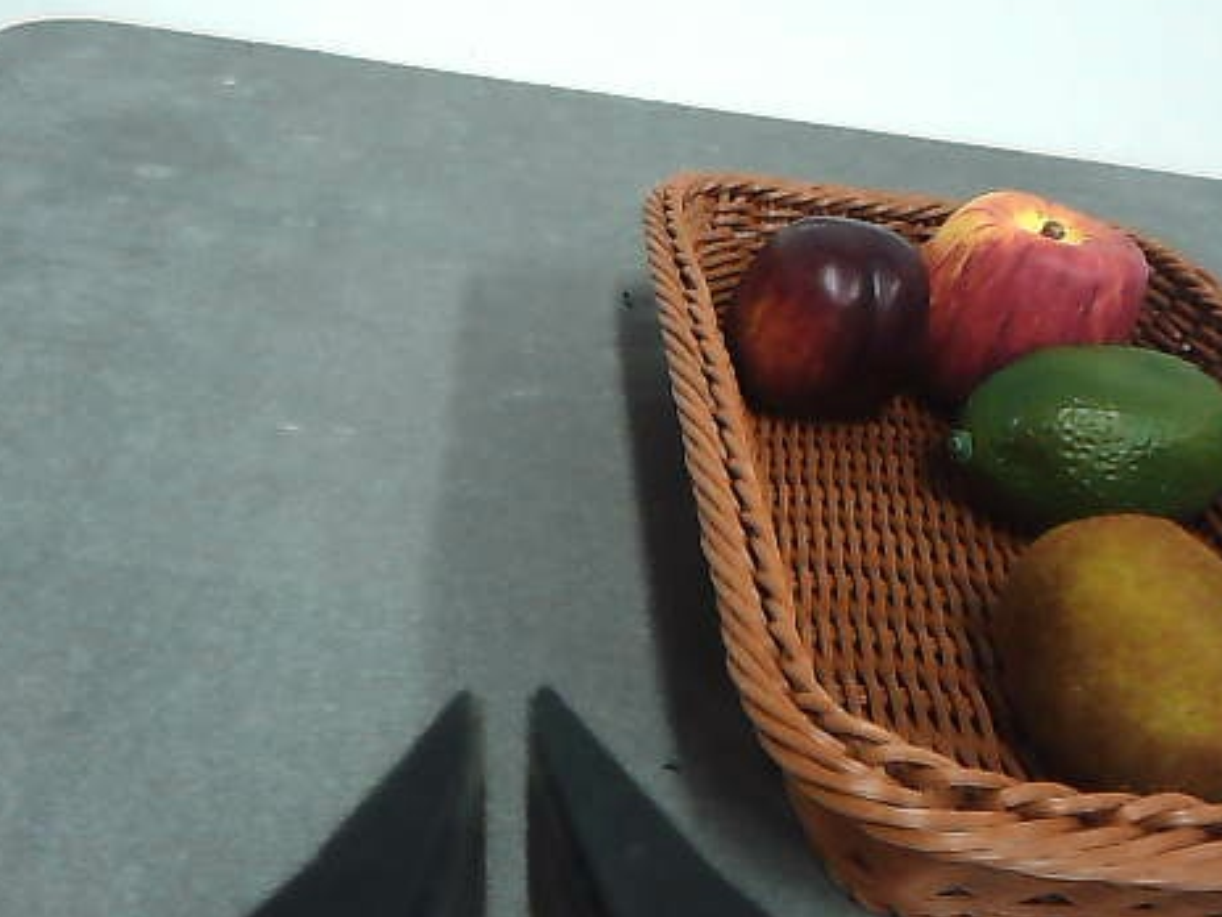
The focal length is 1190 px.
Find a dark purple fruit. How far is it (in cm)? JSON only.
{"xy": [830, 314], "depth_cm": 36.6}
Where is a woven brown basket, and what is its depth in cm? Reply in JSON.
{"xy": [778, 678], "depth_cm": 21.3}
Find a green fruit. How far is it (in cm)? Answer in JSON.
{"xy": [1099, 430], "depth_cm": 32.8}
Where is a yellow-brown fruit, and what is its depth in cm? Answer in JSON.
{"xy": [1152, 654], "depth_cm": 25.1}
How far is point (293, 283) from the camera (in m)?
0.446
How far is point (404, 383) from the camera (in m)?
0.397
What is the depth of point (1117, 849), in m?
0.194
